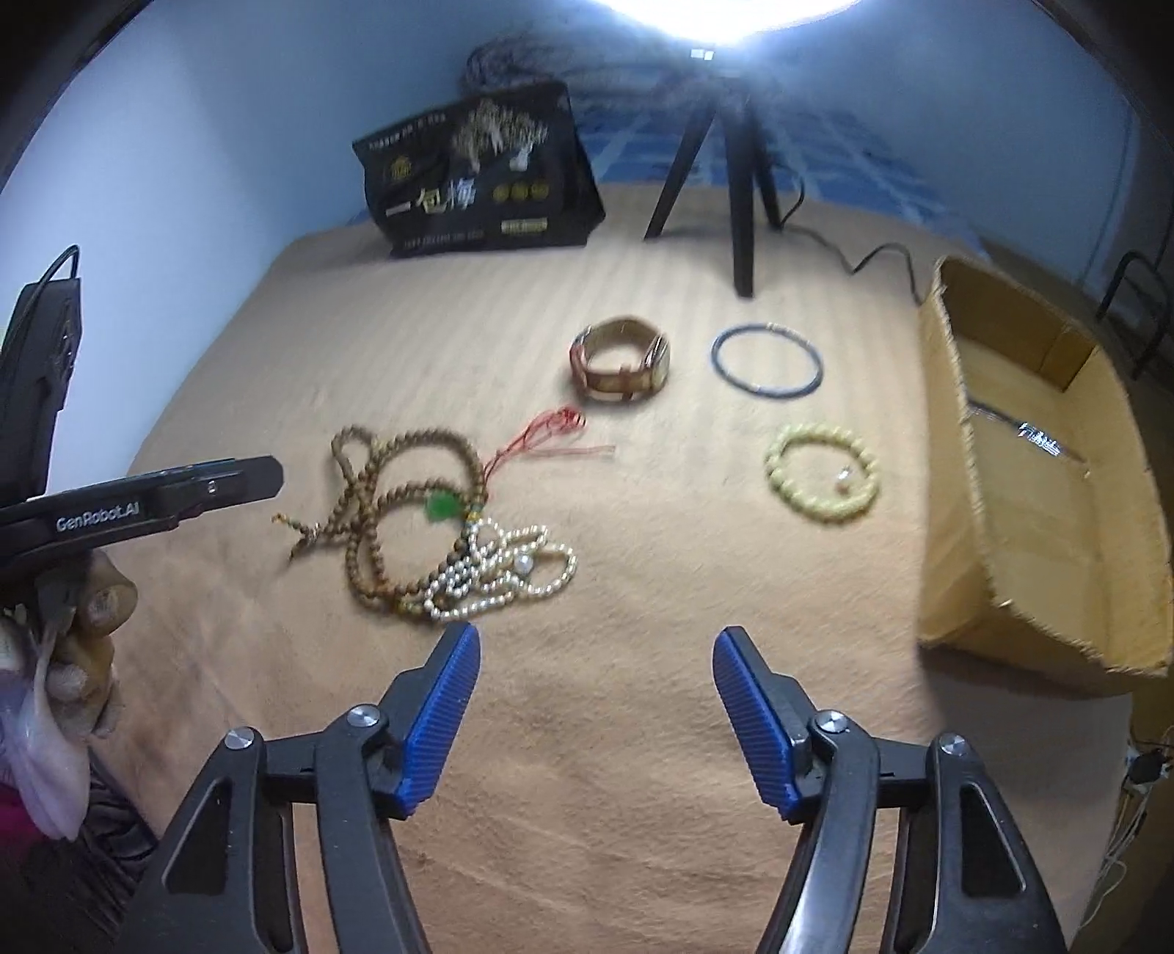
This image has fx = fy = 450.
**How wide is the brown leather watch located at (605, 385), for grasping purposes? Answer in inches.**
2.3 in

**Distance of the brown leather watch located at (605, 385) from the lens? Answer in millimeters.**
246 mm

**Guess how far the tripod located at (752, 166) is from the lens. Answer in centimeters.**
24.0 cm

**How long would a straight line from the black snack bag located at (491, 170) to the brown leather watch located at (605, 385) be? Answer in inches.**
10.7 in

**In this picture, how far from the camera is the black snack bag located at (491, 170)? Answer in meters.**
0.320 m

